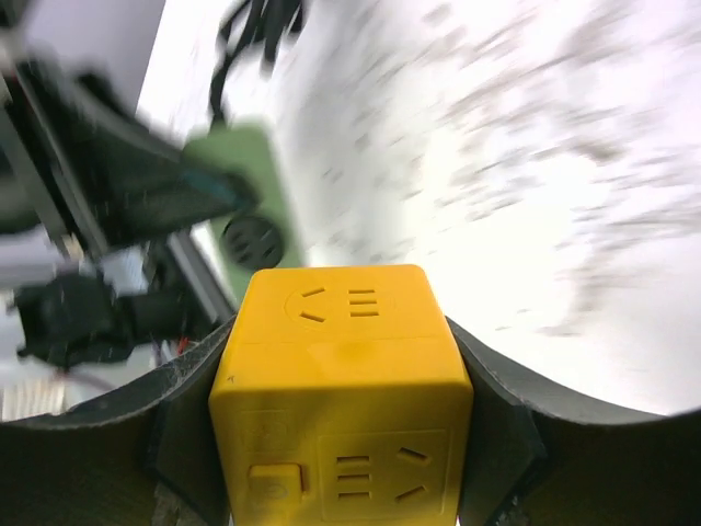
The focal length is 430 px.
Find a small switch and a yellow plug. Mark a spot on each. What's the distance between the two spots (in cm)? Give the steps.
Small switch: at (276, 482), depth ≈ 9.5 cm
Yellow plug: at (342, 397), depth ≈ 9.1 cm
Gap in the image plane ≈ 2.5 cm
Depth gap = 9.5 - 9.1 = 0.4 cm
Straight-line distance = √(gap in the image plane² + depth gap²) = √(2.5² + 0.4²) = 2.5 cm
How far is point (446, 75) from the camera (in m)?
0.26
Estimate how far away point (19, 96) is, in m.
0.20
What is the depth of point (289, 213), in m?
0.25
